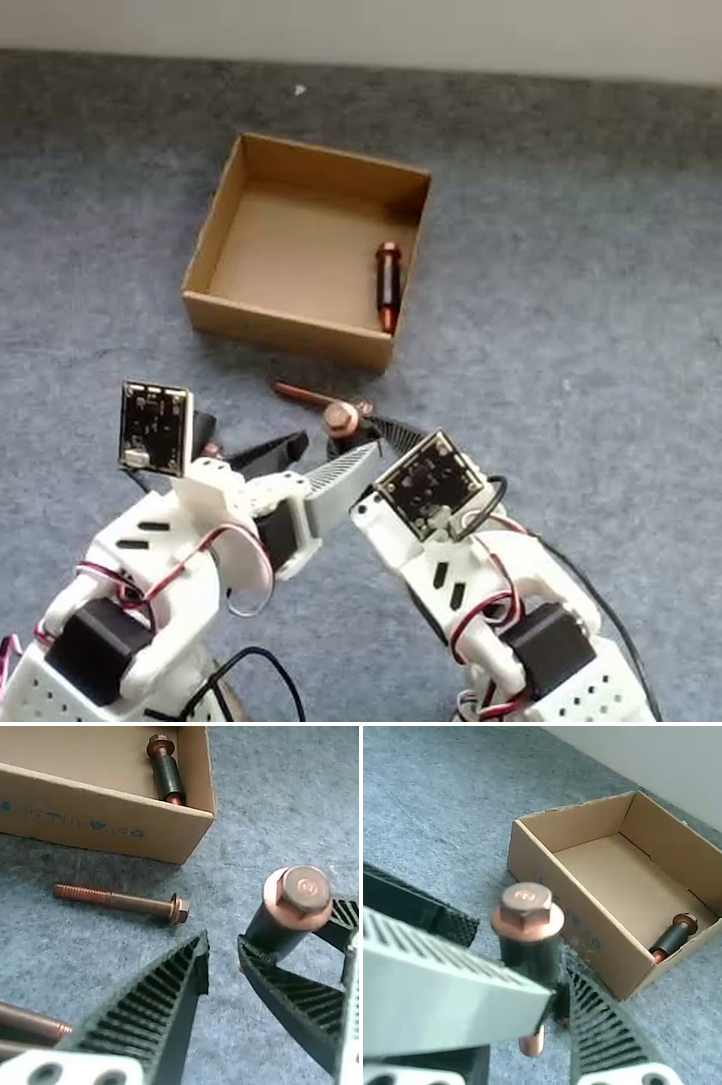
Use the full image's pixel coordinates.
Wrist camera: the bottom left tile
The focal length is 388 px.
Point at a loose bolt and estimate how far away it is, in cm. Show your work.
Pixel: (121, 900)
Edges: (61, 898), (188, 909)
Size in pixels = √((188 - 61)² + (909 - 898)²) = 127 px
Physical size ≈ 7.0 cm
Depth = focal length · physical size / size in pixels = 388 · 7.0 / 127 = 21.4 cm
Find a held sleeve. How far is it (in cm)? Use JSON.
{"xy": [271, 926], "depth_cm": 11.5}
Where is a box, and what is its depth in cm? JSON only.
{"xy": [86, 820], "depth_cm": 21.4}
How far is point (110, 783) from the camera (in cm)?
26.7
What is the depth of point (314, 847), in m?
0.331
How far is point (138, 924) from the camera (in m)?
0.227
